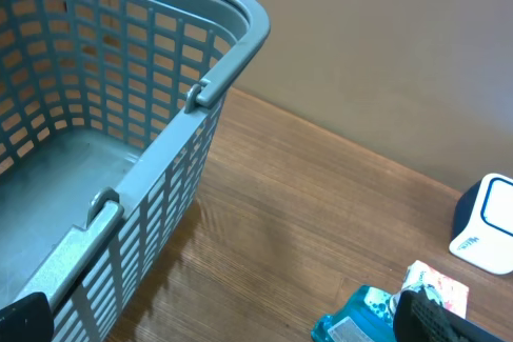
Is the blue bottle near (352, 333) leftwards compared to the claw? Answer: no
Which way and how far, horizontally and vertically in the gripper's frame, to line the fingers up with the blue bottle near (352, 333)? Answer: 5.1 in right, 8.3 in down
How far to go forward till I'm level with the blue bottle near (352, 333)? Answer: 6.9 in
